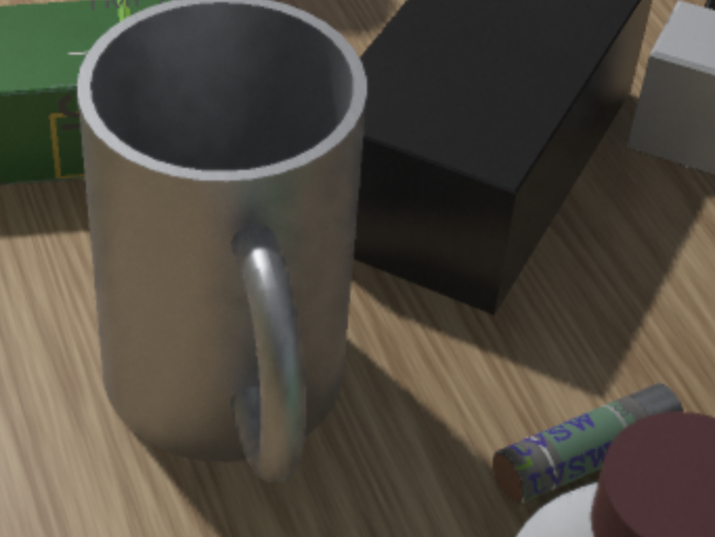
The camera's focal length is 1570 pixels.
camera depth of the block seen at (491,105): 43.5 centimetres.
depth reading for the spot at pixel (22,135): 45.8 centimetres.
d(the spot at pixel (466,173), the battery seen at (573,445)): 7.6 centimetres.
